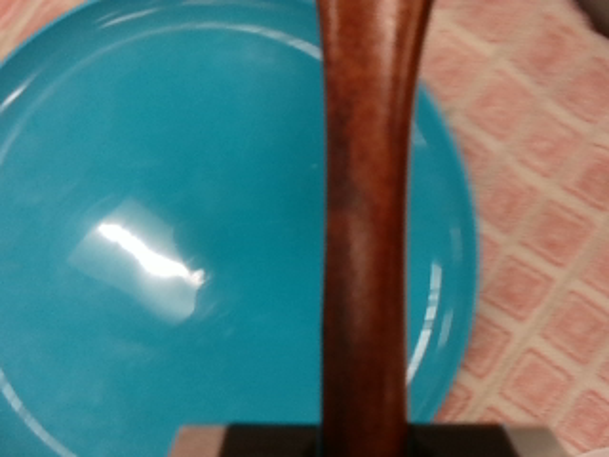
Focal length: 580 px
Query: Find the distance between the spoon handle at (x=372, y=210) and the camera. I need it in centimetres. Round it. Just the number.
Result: 8
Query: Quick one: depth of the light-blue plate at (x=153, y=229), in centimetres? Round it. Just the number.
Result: 19
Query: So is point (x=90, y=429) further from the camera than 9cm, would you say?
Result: yes
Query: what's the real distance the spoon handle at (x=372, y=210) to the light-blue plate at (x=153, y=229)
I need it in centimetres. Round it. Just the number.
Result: 12
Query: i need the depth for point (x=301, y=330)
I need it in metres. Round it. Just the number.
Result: 0.19
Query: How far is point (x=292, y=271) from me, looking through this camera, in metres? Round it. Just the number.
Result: 0.19
